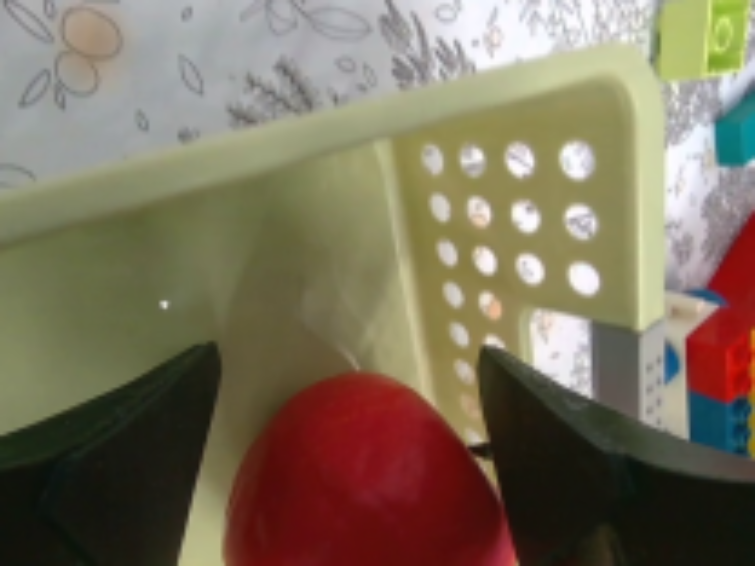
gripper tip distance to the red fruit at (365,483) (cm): 4
